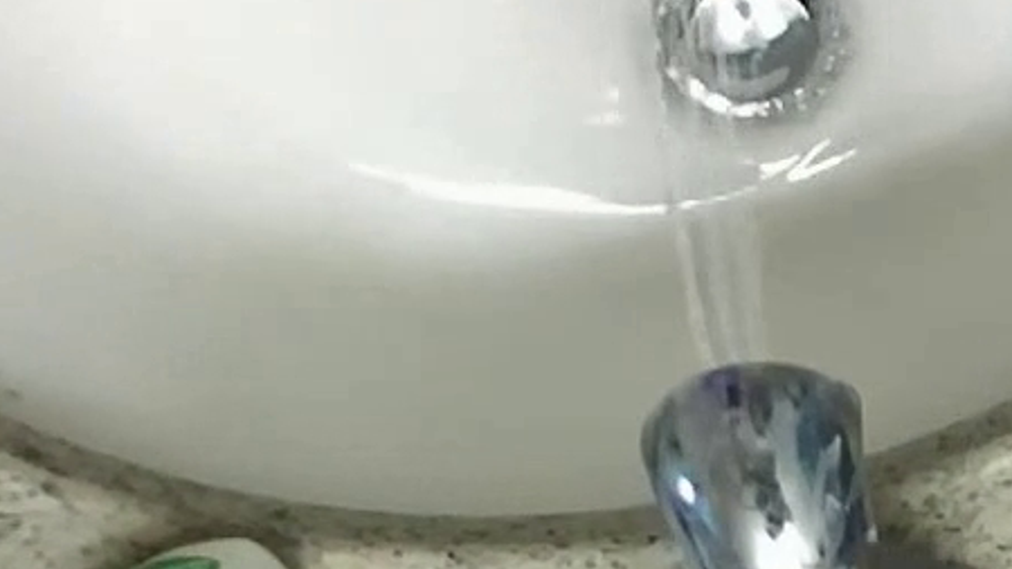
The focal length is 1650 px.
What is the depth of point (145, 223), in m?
0.398
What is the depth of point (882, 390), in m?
0.394
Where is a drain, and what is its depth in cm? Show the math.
Position in the image: (754, 39)
Edges: (659, 44), (839, 17)
Apparent size = sqrt((839 - 659)^2 + (44 - 17)^2) = 182 px
True size: about 4.9 cm
Distance from the camera = focal length * true size / apparent size = 1650 * 4.9 / 182 = 44.4 cm
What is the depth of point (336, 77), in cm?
41.4
